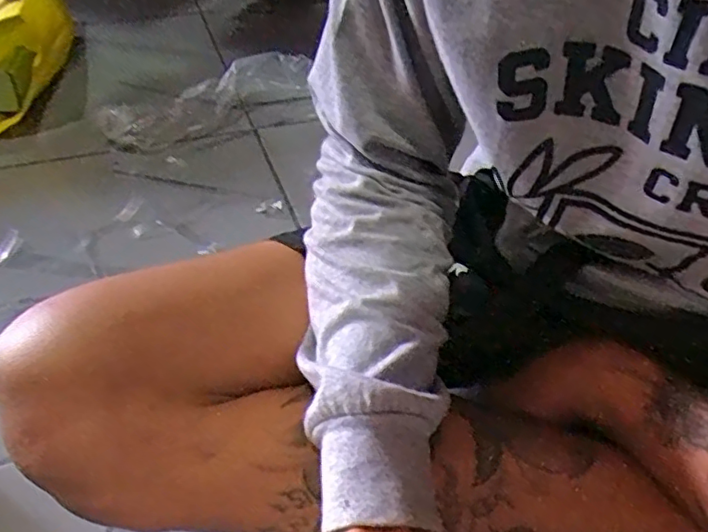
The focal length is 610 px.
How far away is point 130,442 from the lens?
0.996ft

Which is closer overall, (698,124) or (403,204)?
(698,124)

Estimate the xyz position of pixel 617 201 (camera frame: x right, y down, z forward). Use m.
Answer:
(0.127, -0.031, 0.294)

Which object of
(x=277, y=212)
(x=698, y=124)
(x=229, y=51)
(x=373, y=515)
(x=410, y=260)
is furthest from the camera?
(x=229, y=51)

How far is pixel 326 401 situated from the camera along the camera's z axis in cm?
29.5

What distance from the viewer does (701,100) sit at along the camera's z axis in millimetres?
231

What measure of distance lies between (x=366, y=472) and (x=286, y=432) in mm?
64

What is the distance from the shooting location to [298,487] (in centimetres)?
32.4

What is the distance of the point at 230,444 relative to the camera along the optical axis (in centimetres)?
31.8

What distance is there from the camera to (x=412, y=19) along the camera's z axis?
29.5 cm

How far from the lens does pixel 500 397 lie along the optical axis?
389mm

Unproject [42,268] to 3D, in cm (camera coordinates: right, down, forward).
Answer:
(-30.2, 0.2, 59.1)

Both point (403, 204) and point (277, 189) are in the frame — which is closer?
point (403, 204)

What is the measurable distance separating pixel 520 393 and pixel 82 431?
10.08 inches

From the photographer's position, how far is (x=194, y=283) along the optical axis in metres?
0.370

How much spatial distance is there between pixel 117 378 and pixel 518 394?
0.240 meters

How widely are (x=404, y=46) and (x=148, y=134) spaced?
1.478ft

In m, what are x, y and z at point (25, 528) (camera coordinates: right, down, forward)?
(-0.218, 0.174, 0.405)

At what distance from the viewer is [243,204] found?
66.7 cm

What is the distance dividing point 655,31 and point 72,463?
0.317 meters

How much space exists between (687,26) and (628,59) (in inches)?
1.22

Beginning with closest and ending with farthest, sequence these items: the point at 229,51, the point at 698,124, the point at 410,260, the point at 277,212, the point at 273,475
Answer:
the point at 698,124
the point at 273,475
the point at 410,260
the point at 277,212
the point at 229,51
